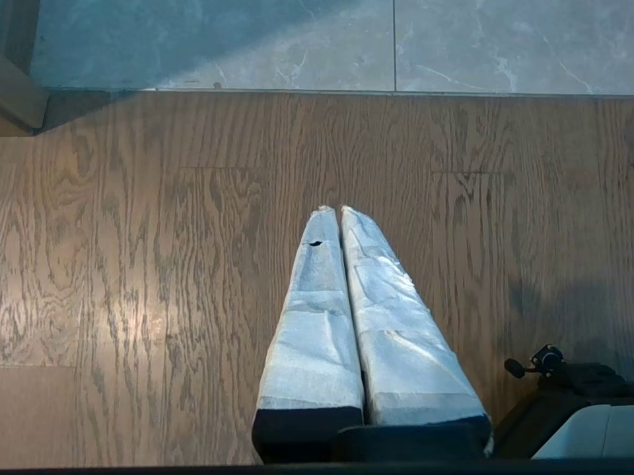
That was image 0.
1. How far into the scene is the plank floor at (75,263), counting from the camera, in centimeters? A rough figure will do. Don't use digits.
sixty-four centimetres
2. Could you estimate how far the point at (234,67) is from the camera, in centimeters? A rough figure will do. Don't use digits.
seventy-one centimetres
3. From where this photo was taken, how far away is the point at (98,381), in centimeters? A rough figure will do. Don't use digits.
sixty centimetres
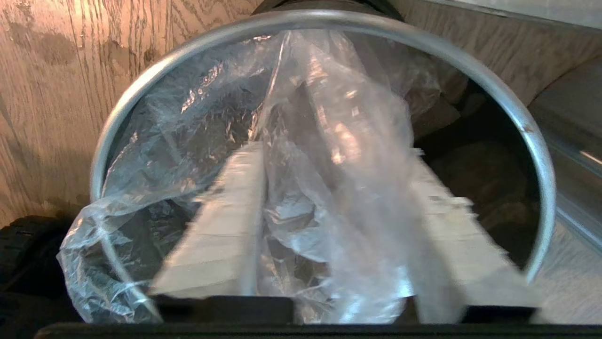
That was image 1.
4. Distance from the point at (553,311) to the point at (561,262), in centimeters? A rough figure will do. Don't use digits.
thirteen centimetres
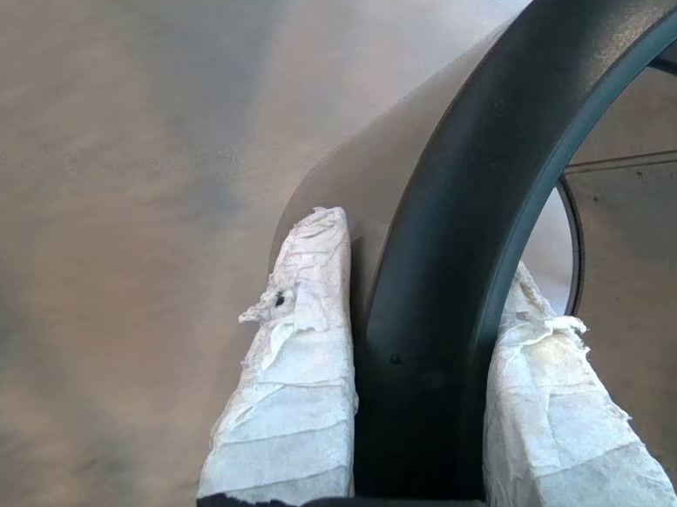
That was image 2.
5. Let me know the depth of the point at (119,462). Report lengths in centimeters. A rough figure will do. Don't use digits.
fifty-seven centimetres
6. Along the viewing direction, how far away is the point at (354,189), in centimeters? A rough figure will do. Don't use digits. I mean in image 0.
sixty-seven centimetres
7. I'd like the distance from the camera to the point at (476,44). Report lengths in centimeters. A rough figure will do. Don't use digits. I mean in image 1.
thirty-seven centimetres
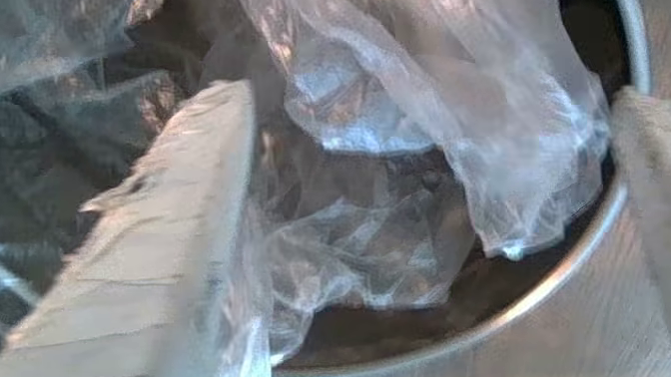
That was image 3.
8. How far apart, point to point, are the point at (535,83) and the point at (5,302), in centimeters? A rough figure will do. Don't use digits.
sixteen centimetres
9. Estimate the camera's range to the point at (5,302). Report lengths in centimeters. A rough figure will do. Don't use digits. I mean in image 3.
twenty centimetres
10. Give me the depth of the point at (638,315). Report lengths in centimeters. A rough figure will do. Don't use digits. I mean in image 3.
sixty-seven centimetres
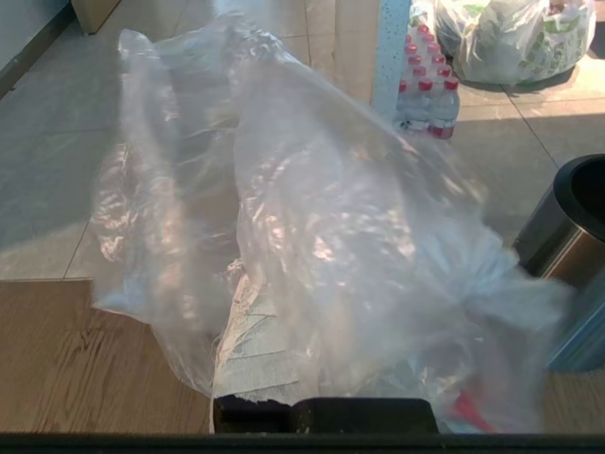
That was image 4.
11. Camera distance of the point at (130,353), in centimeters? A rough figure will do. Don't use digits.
seventy-eight centimetres
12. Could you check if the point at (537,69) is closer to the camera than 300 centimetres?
yep
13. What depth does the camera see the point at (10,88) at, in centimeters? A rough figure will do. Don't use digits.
one hundred fifty-five centimetres
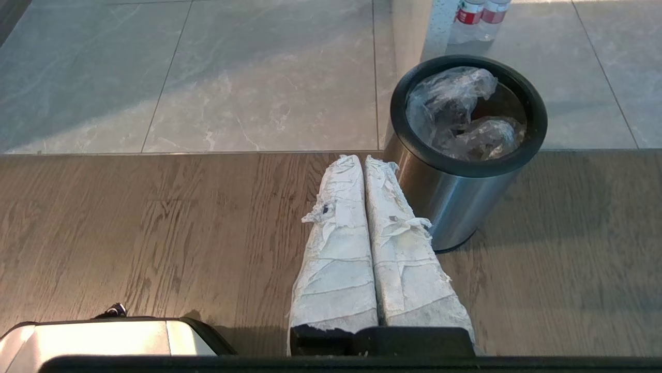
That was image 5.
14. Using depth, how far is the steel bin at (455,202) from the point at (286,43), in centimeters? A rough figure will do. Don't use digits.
seventy-eight centimetres
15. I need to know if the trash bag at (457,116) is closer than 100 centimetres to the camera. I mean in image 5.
yep
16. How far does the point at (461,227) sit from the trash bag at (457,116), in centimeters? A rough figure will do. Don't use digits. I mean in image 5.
nineteen centimetres
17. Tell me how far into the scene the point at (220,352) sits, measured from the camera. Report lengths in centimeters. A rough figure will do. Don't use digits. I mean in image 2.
sixty-seven centimetres
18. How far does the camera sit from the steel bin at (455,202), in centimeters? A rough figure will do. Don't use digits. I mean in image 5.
forty-eight centimetres
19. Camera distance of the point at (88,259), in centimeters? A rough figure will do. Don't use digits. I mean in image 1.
twelve centimetres
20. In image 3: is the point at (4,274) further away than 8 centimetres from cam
yep
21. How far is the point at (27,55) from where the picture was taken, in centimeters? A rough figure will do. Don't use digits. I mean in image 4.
one hundred sixty-seven centimetres
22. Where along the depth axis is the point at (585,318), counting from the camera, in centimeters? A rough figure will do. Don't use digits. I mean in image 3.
sixty-seven centimetres
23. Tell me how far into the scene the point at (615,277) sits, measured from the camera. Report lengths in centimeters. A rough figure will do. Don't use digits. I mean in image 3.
sixty-four centimetres
